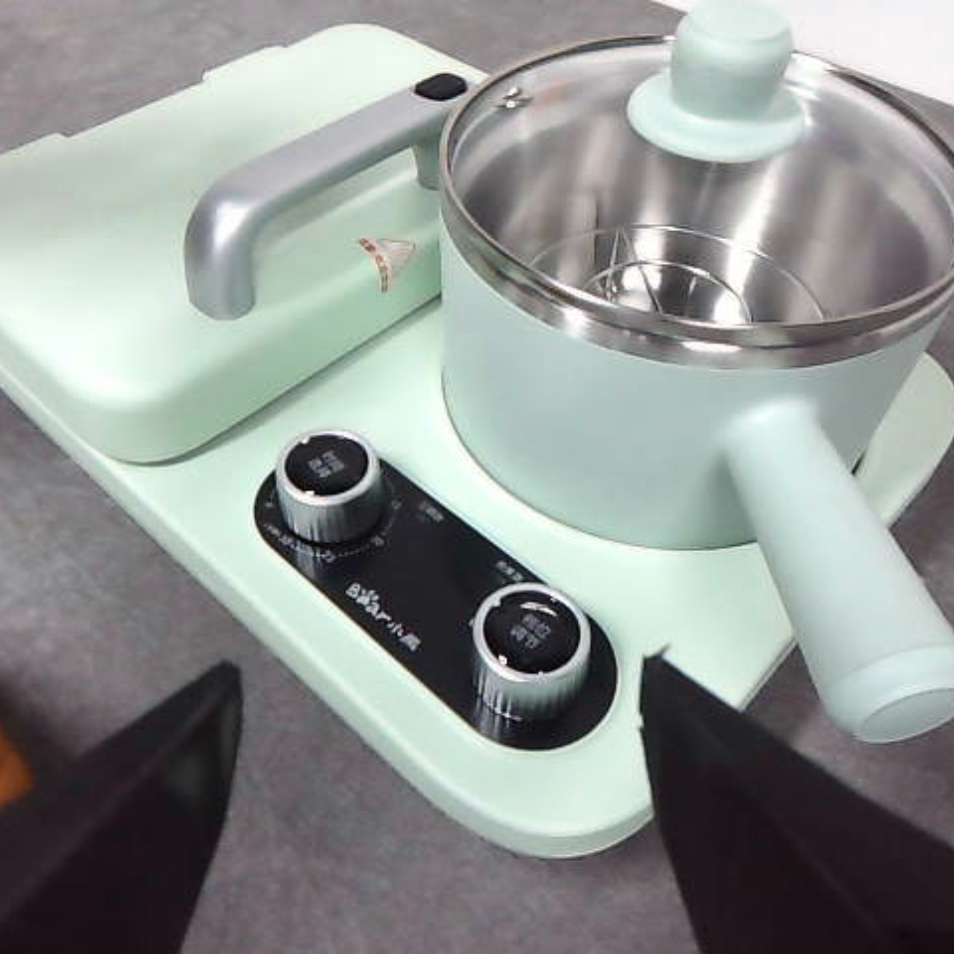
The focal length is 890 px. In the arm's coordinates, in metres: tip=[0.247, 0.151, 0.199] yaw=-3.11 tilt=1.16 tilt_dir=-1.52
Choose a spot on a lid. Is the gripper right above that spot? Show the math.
Lid: at (724, 150)
Spot straight below the gripper: below the picture
Error right in the picture ~ 0.080 m
Error up in the picture ~ 0.186 m
Picture right, in the arm's axes = (cos(yaw), sin(yaw)) = (cos(-3.11), sin(-3.11)) = (-1.000, -0.032)
Picture up, in the arm's axes = (-sin(yaw), cos(yaw)) = (0.032, -1.000)
Move = error right * picture right + error up * picture up = 0.080 * (-1.000, -0.032) + 0.186 * (0.032, -1.000) = (-0.074, -0.189) m
New position = tip + move = (0.247, 0.151) + (-0.074, -0.189) = (0.173, -0.038) m
Distance to move = sqrt((-0.074)**2 + (-0.189)**2) = 0.203 m
Lined up (within 0.02 m)? 0.203 >= 0.02, so no
